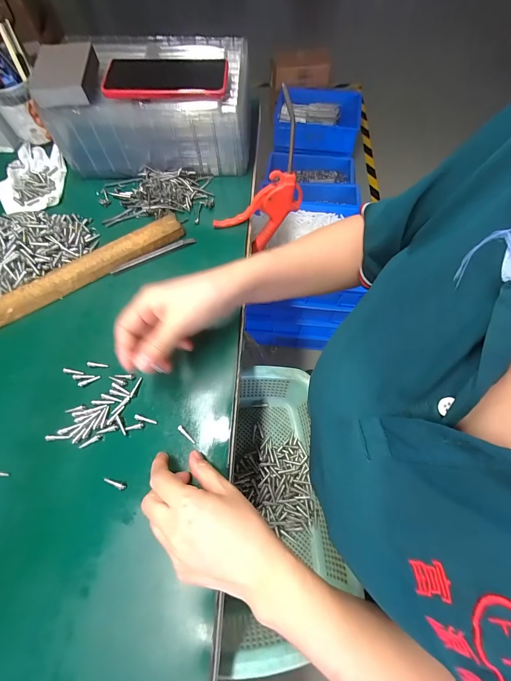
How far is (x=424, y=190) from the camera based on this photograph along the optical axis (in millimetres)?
251

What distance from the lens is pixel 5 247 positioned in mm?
390

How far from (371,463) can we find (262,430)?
27.0cm

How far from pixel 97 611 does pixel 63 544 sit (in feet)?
0.214

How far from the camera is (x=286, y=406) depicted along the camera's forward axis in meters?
0.469

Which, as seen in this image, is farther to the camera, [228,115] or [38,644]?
[228,115]

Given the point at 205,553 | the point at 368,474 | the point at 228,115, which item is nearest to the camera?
the point at 368,474

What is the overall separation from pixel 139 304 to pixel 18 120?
44.5cm

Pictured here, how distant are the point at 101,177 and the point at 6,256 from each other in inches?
7.60

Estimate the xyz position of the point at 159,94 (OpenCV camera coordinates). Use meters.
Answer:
(-0.122, -0.314, 0.388)

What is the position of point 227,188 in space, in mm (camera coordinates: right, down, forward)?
(-45, -243, 489)

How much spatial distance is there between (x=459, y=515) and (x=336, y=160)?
162.4cm

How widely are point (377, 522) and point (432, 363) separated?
0.102 meters

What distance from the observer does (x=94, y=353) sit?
365 millimetres

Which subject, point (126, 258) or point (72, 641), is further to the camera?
point (126, 258)

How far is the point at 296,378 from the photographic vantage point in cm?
42.7

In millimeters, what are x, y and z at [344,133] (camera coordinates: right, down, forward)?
(400, -932, 1374)

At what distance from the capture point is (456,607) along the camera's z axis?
149 millimetres

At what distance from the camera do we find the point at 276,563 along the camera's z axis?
0.227 meters

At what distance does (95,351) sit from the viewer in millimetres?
367

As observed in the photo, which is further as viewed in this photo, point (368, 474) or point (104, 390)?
point (104, 390)

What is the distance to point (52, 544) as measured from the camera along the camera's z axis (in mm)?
288

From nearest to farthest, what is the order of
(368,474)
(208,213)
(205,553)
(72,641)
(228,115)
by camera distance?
1. (368,474)
2. (205,553)
3. (72,641)
4. (228,115)
5. (208,213)
